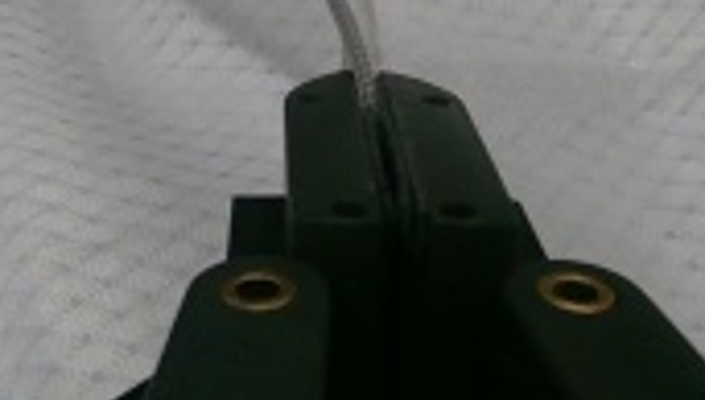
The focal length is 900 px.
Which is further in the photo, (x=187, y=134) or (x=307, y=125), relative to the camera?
(x=187, y=134)

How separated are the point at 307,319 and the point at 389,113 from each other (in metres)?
0.04

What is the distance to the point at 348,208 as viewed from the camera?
0.09 meters

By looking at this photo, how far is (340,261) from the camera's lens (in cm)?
8.2

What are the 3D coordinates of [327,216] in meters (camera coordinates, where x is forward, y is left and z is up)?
(0.082, 0.002, -0.001)

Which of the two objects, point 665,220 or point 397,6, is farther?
point 397,6

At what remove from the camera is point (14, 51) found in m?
0.19

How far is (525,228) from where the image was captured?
3.38 inches

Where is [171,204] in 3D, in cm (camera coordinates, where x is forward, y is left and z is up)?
(16.7, 3.4, -0.1)

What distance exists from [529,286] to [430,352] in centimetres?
1.2

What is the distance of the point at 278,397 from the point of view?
63mm

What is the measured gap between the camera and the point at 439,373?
8.4 centimetres

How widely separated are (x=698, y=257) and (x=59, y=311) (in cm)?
11.2

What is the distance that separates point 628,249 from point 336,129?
0.284 feet

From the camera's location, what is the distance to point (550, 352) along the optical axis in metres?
0.07

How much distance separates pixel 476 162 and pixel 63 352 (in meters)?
0.08

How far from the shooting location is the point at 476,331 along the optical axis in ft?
0.27

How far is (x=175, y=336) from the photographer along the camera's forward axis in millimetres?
68

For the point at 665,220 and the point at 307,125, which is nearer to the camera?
the point at 307,125

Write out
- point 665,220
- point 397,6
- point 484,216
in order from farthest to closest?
point 397,6, point 665,220, point 484,216

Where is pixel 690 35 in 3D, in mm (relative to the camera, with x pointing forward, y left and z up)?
(193, -71, 35)

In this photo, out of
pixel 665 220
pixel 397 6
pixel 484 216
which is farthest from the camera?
pixel 397 6

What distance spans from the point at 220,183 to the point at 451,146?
3.34 inches
